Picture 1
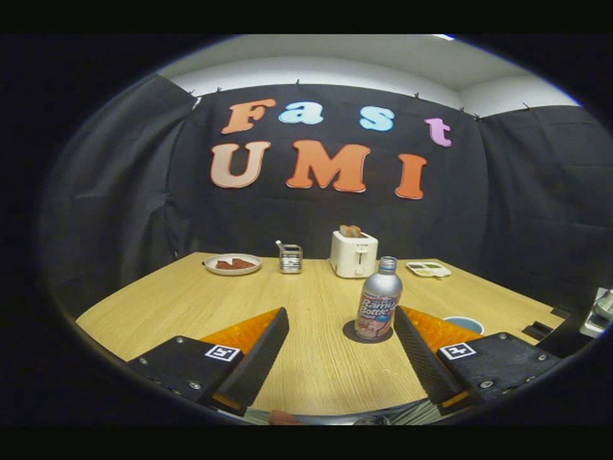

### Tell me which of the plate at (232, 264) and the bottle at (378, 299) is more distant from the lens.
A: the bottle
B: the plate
B: the plate

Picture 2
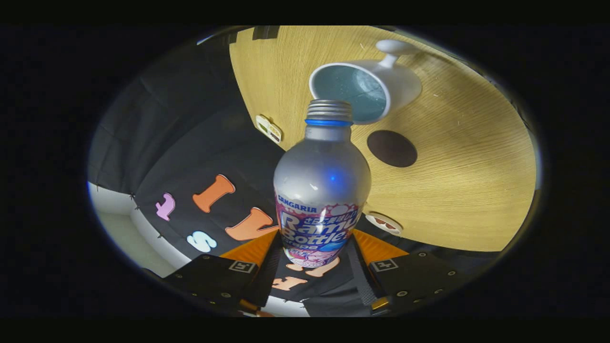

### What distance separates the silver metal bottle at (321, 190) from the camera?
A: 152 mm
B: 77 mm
B: 77 mm

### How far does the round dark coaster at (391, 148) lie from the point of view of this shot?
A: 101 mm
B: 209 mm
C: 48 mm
B: 209 mm

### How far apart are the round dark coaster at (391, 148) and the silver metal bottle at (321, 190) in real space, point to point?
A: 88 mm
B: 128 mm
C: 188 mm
C: 188 mm

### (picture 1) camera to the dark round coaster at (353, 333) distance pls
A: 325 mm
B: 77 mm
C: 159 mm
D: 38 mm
A: 325 mm

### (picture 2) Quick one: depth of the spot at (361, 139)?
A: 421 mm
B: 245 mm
B: 245 mm

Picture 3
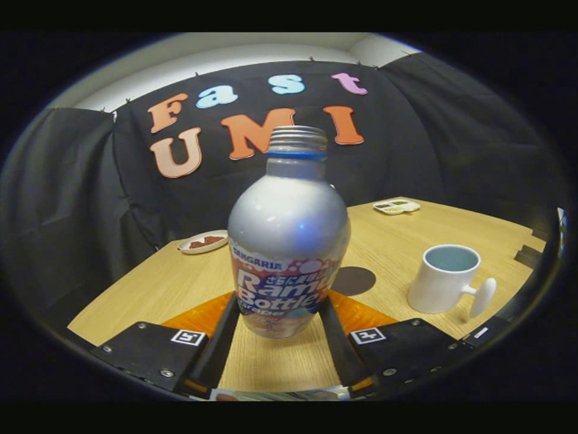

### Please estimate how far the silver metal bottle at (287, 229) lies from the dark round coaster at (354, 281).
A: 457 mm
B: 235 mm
B: 235 mm

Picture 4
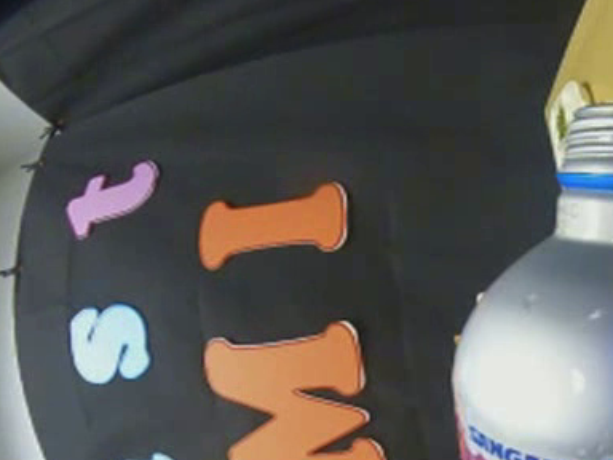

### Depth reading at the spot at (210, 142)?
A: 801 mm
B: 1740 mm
A: 801 mm

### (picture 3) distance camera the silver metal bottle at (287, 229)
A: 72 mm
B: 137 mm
A: 72 mm

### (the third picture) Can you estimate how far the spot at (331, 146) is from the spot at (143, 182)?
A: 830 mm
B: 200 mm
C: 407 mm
A: 830 mm

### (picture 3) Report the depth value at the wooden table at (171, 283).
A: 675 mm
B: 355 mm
B: 355 mm

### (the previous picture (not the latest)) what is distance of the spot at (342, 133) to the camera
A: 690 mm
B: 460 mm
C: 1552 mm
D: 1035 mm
A: 690 mm

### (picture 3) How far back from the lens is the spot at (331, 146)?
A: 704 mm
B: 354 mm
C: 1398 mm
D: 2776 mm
A: 704 mm

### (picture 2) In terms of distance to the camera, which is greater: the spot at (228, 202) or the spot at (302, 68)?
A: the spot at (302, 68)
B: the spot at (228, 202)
B: the spot at (228, 202)

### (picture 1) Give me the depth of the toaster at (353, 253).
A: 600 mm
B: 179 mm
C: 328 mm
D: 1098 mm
A: 600 mm

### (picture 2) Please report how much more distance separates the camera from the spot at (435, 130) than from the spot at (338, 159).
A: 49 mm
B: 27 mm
A: 49 mm

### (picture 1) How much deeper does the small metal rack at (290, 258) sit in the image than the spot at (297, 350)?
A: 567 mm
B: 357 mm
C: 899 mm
B: 357 mm

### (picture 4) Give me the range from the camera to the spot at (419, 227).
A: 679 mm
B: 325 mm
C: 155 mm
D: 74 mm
A: 679 mm

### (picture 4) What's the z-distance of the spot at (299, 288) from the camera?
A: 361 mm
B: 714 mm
B: 714 mm

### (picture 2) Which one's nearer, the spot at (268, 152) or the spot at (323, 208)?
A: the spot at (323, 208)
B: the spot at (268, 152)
A: the spot at (323, 208)

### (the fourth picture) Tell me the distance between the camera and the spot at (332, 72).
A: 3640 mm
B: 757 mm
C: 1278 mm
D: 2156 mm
B: 757 mm

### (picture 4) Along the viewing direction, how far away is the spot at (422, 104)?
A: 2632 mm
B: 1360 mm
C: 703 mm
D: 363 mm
C: 703 mm

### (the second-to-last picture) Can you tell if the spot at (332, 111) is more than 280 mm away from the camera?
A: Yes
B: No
A: Yes

